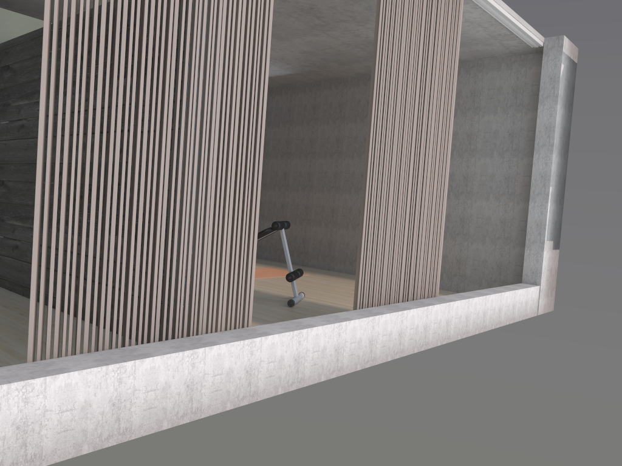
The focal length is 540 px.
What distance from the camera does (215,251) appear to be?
262 centimetres

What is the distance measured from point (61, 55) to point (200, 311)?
1231 millimetres

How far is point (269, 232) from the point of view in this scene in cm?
488

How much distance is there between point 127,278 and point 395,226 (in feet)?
6.71

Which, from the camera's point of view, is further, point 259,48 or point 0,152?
point 0,152

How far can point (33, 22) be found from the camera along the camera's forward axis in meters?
5.16

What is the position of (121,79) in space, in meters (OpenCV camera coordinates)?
(-0.75, -0.61, 2.14)

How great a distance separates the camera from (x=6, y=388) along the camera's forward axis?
1714 millimetres

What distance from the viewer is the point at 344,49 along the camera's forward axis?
6.30 meters

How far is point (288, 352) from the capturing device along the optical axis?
2.71m

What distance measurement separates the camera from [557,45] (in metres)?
5.47

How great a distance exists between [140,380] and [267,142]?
689 cm

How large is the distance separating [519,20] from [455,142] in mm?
1754

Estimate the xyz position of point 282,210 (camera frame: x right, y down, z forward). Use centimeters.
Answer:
(-45, -36, 843)

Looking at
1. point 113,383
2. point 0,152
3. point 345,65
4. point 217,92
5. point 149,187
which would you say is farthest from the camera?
point 345,65

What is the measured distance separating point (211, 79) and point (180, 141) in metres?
0.33

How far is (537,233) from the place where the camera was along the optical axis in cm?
558

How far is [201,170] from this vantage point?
8.09ft

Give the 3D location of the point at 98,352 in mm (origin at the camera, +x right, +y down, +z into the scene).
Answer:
(-840, 471, 2124)

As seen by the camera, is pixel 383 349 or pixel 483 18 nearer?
pixel 383 349

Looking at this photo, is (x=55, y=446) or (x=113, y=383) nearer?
(x=55, y=446)

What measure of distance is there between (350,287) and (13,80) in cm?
395

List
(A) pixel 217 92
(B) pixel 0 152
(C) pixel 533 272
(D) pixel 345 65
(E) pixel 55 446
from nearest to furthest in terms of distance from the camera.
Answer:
1. (E) pixel 55 446
2. (A) pixel 217 92
3. (B) pixel 0 152
4. (C) pixel 533 272
5. (D) pixel 345 65
